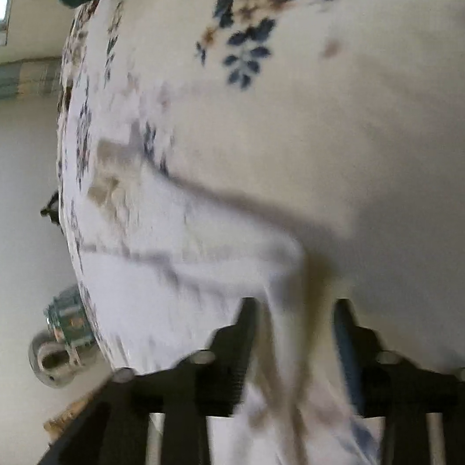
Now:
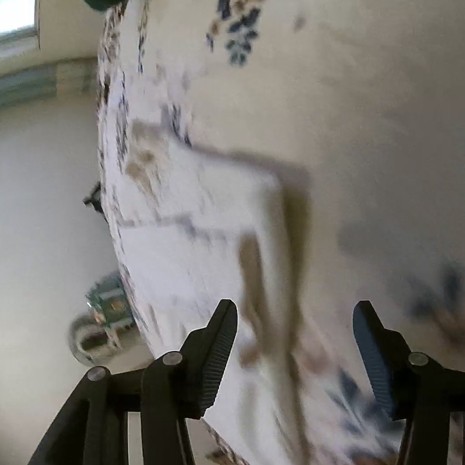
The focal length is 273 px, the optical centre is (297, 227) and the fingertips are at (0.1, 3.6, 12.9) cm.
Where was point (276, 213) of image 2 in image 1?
[296, 284]
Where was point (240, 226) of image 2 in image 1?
[243, 286]
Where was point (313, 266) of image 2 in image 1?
[330, 332]
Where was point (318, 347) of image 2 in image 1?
[329, 402]
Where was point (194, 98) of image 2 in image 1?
[176, 120]
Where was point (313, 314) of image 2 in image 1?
[327, 375]
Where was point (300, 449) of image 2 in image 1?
out of view
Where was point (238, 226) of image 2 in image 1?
[240, 285]
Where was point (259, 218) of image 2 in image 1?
[272, 285]
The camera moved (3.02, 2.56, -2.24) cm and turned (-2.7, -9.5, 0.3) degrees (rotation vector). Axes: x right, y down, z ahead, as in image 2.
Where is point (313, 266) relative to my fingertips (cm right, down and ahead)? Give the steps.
Same point in image 1: (330, 332)
Lens distortion: small
With the camera's turn undone = (330, 332) rotated by (2.7, 9.5, -0.3) degrees = (377, 321)
Shift in x = 377 - 313 = 64 px
Pixels from centre = 377 - 297 = 80 px
Depth = (focal length * move right - pixels from centre * move ahead) / shift = (273 * 3.02 - 80 * (-2.24)) / 64 = (824.46 - (-179.2)) / 64 = 1003.66 / 64 = 15.7 cm
Right of the camera = (x - centre x) * depth / focal length = (313 - 297) * 15.7 / 273 = 0.9 cm
Down from the camera = (y - centre y) * depth / focal length = (266 - 227) * 15.7 / 273 = 2.2 cm
Offset = (right, down, depth) - fingertips = (0.9, 2.2, 15.7) - (0.1, 3.6, 12.9) = (0.8, -1.4, 2.8) cm
If I closed now, would that point be between the fingertips? no
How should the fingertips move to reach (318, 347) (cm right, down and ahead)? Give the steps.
Same point in image 1: (329, 402)
Lens distortion: significant, but it mostly cancels in the depth
With the camera's turn undone = (329, 402) rotated by (2.7, 9.5, -0.3) degrees = (376, 390)
Shift in x = 376 - 318 = 58 px
Pixels from centre = 376 - 297 = 79 px
Depth = (focal length * move right - pixels from centre * move ahead) / shift = (273 * 3.02 - 79 * (-2.24)) / 58 = (824.46 - (-176.96)) / 58 = 1001.42 / 58 = 17.3 cm
Right of the camera ~ 1.4 cm
Down from the camera ~ 8.1 cm
Offset = (right, down, depth) - fingertips = (1.4, 8.1, 17.3) - (0.1, 3.6, 12.9) = (1.3, 4.5, 4.4) cm
If I closed now, would that point be between the fingertips? no
